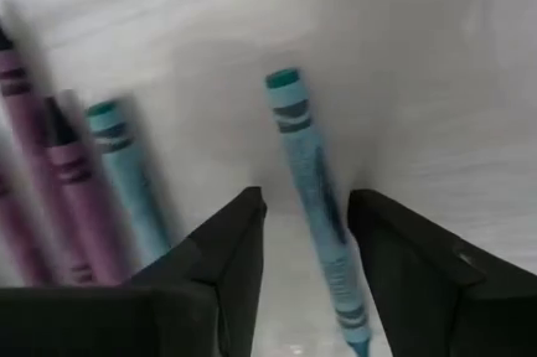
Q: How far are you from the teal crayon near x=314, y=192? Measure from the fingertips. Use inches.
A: Approx. 0.2 inches.
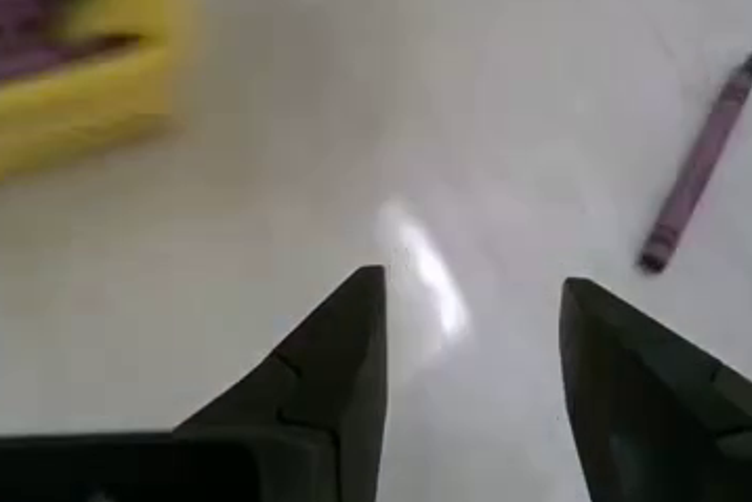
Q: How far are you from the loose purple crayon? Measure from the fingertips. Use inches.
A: Approx. 5.9 inches.
